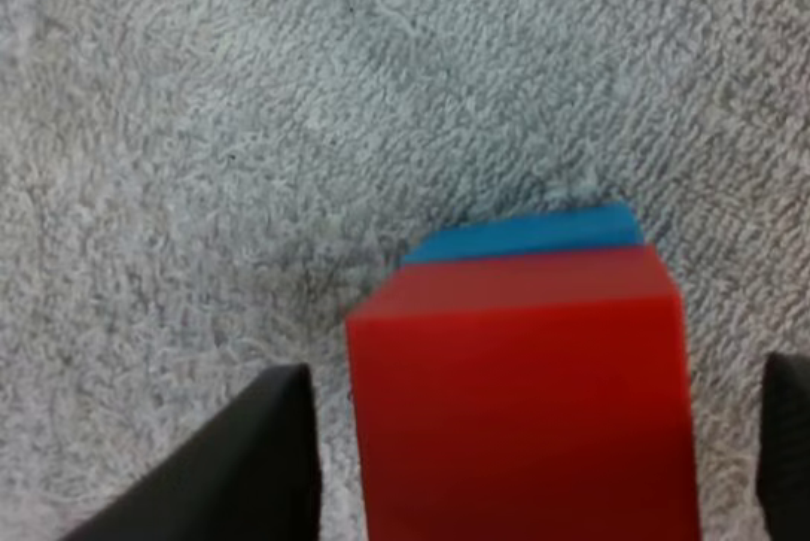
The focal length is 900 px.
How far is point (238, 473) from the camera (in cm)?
9.0
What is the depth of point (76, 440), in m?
0.18
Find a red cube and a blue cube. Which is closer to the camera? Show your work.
Red cube: at (521, 409), depth ≈ 10.3 cm
Blue cube: at (521, 233), depth ≈ 15.3 cm
Depths: 10.3 < 15.3
Closer to the camera: red cube
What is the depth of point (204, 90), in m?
0.17
